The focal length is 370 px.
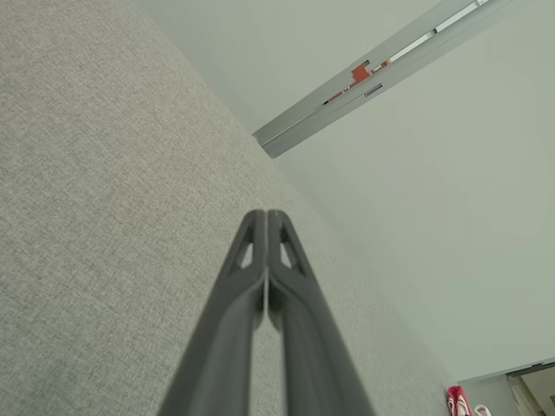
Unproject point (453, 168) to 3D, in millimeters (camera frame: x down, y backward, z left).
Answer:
(-82, -757, -357)

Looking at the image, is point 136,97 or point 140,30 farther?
point 140,30

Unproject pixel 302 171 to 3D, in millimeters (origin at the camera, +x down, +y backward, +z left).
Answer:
(-80, -795, -54)

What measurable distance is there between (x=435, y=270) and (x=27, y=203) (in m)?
0.919

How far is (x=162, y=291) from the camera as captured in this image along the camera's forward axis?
203 millimetres

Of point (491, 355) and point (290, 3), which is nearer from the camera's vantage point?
point (290, 3)

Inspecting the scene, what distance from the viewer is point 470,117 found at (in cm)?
69.5

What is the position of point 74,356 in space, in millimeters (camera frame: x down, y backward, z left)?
(65, -152, 89)

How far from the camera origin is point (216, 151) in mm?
326

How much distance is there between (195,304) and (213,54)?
0.572 m

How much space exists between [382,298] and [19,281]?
476 millimetres

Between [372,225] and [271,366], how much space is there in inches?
25.52

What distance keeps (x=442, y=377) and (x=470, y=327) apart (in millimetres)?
487

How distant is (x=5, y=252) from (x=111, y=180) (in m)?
0.074

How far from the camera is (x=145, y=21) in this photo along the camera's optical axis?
350 millimetres

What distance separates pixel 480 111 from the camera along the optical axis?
68.8 centimetres

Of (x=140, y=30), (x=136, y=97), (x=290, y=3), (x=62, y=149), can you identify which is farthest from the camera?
(x=290, y=3)

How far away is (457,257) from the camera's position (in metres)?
0.884

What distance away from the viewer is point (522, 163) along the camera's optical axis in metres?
0.737

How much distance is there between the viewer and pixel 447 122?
2.313 ft

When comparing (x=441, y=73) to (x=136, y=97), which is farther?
(x=441, y=73)

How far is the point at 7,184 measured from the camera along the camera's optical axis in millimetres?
159

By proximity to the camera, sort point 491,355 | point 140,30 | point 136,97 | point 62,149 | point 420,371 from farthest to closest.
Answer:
point 491,355, point 420,371, point 140,30, point 136,97, point 62,149
